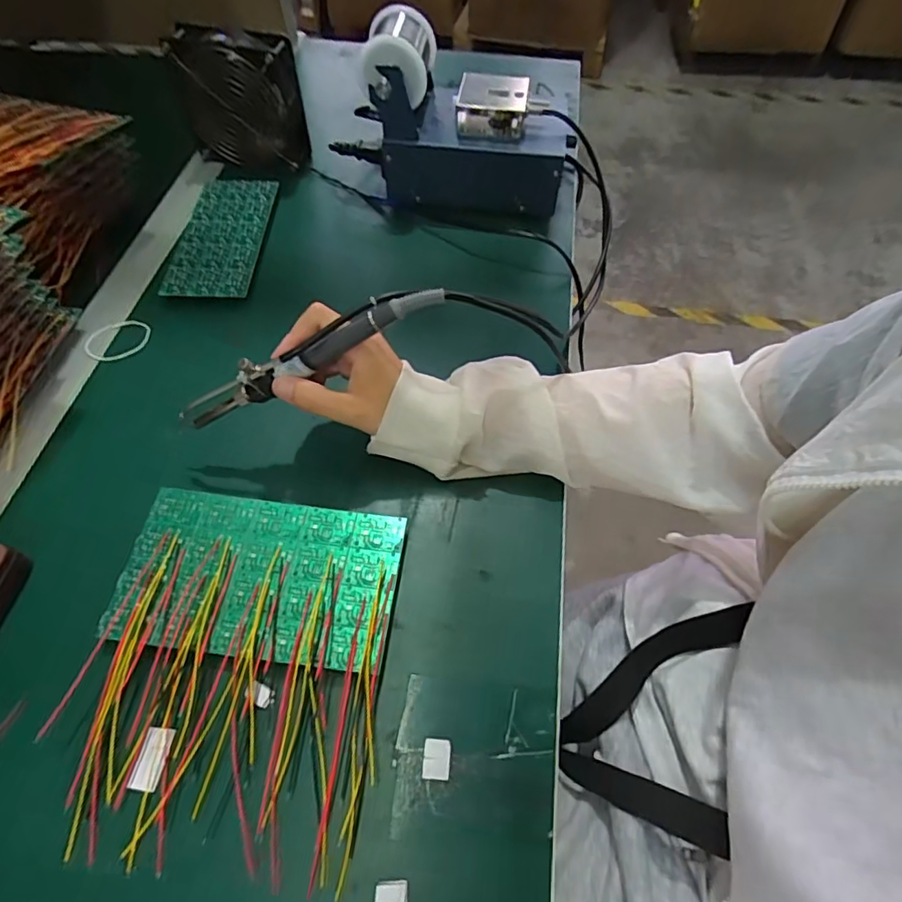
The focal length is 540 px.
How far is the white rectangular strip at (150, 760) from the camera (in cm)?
30.4
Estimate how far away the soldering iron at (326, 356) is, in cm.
35.0
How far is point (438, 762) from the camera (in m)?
0.307
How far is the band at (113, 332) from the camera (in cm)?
46.9
